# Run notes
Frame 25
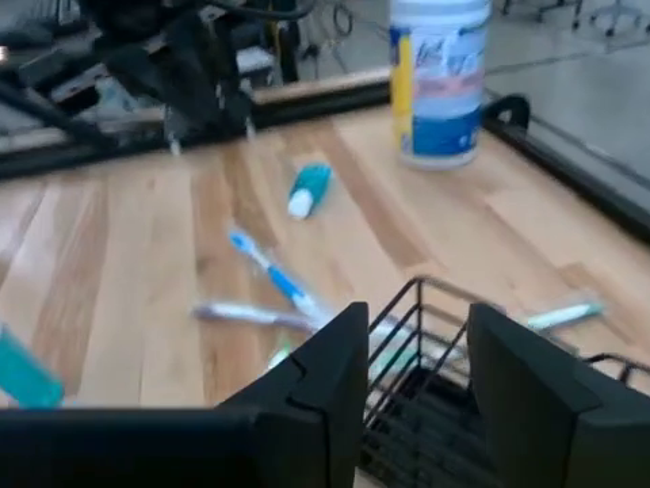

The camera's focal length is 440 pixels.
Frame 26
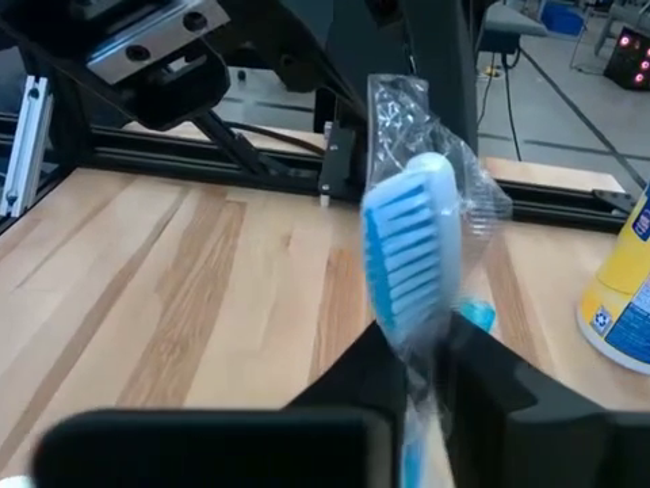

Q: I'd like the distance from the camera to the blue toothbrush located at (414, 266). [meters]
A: Approx. 0.080 meters
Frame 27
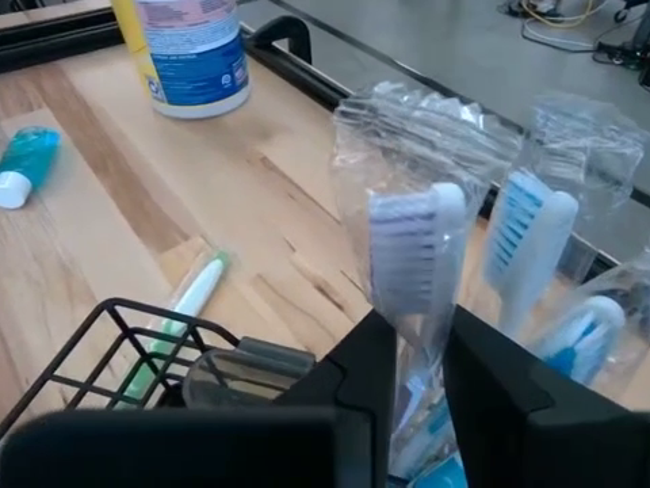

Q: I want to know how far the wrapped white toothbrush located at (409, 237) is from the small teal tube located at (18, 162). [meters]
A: Approx. 0.424 meters
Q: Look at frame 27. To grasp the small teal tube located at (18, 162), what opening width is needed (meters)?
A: Approx. 0.043 meters
